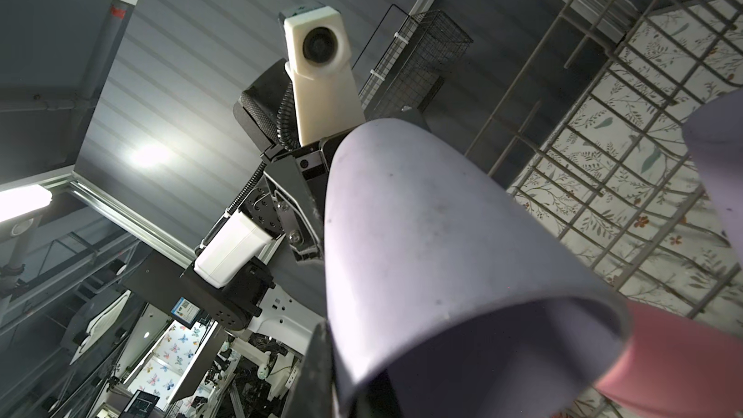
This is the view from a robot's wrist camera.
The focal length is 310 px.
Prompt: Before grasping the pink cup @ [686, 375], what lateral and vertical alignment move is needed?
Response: Right: 216 mm / down: 110 mm

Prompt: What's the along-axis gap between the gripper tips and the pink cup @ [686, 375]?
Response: 59 mm

